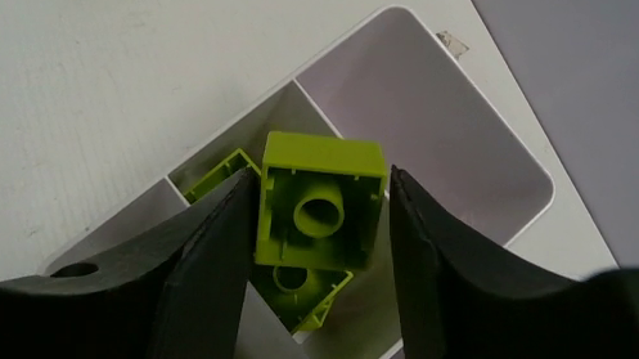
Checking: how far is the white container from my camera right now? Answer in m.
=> 0.214 meters.
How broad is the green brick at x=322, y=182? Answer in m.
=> 0.033 meters.
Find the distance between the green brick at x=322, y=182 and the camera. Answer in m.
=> 0.139 meters.
